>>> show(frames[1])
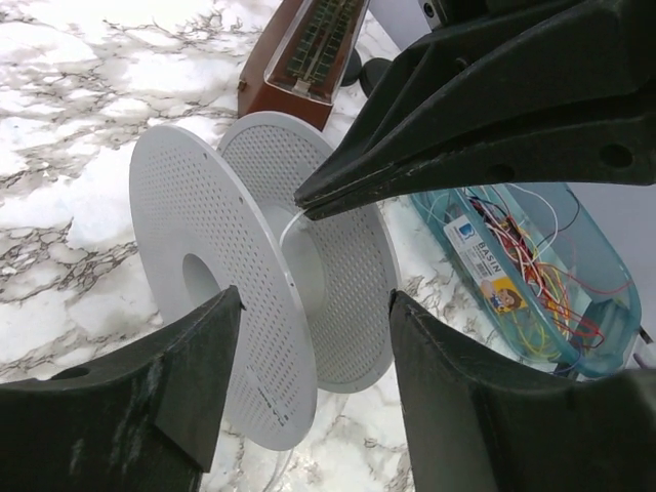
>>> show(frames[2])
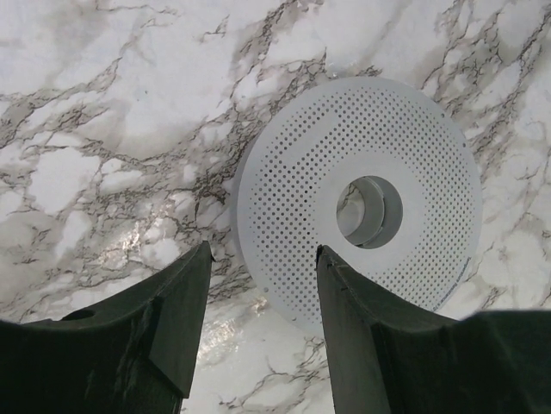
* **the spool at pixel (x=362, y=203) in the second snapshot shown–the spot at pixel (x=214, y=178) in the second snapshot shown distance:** 5 inches.
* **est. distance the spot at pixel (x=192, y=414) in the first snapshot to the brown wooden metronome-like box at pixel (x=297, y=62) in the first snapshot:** 15 inches.
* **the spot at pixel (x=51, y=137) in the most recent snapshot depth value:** 10 inches.
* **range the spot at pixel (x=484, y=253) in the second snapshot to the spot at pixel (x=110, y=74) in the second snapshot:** 16 inches.
